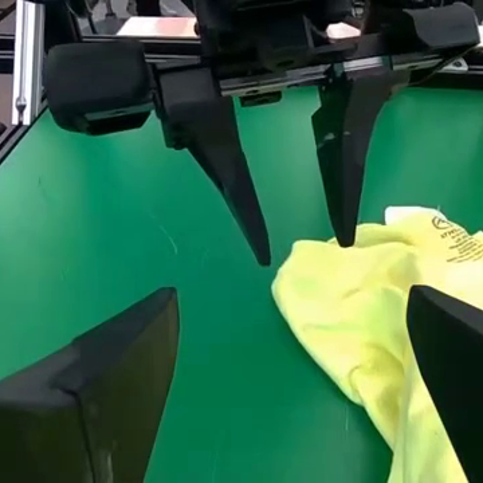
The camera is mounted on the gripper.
Which side edge of the frame is the cloth at (340,286) closest to: right or left?
right

From which side should air be blown at the cloth at (340,286) to move it away from the photo's middle, right or left?
left

